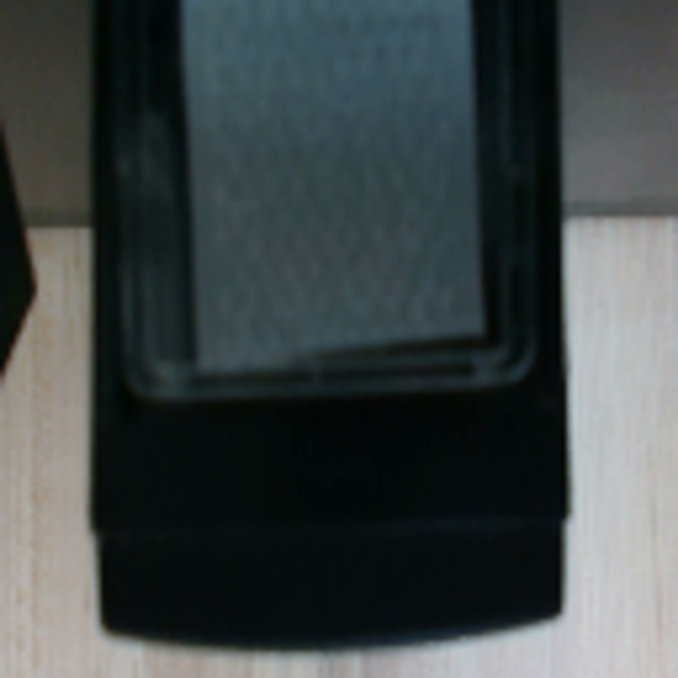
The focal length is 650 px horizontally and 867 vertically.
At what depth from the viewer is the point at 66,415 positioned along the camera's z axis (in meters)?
0.21

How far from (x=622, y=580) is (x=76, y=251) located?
19.0cm

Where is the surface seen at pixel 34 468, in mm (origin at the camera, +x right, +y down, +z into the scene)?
(-96, 31, 207)

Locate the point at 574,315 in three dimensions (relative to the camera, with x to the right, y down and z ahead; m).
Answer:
(0.076, -0.005, 0.213)

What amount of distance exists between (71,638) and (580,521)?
6.39 inches

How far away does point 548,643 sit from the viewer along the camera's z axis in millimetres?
208

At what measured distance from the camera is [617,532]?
0.689 ft

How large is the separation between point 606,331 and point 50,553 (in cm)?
18.4

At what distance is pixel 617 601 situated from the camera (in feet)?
0.69

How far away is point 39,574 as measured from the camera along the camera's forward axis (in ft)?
0.68

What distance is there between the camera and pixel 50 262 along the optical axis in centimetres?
20.8

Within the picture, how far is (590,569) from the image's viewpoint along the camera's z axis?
0.21m

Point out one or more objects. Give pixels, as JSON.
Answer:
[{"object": "air fryer", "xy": [331, 505]}]

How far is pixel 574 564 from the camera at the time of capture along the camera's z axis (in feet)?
0.69
